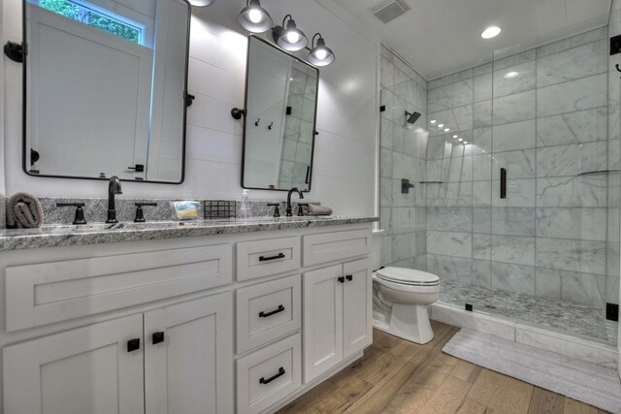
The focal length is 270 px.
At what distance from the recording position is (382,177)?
2.74 metres

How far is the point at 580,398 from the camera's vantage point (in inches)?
56.9

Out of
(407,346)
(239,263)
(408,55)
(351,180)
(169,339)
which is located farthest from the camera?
(408,55)

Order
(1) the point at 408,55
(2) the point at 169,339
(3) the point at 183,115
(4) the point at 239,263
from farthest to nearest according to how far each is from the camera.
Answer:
(1) the point at 408,55
(3) the point at 183,115
(4) the point at 239,263
(2) the point at 169,339

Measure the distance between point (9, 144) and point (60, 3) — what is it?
1.98 ft

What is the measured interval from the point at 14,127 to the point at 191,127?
659 mm

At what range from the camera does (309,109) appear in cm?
205

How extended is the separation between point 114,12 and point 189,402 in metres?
1.63

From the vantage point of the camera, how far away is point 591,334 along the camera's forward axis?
188cm

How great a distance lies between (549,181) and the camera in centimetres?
262

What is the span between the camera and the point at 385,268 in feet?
7.93

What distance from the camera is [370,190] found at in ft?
8.61

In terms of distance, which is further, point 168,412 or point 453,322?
point 453,322

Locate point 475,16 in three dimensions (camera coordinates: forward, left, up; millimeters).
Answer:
(2326, -1407, 1617)

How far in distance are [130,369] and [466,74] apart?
382 cm

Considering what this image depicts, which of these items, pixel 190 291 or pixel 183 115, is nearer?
pixel 190 291

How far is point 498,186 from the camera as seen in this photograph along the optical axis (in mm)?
2846

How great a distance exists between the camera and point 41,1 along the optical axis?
1.06 meters

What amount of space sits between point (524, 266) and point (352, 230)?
2238 millimetres

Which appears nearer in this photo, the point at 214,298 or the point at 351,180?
the point at 214,298

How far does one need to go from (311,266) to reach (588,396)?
1.63 m

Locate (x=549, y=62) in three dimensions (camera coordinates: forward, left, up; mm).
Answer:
(2629, -2298, 1389)

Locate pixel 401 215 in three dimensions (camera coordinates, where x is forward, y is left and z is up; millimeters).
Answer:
(3000, -995, -96)
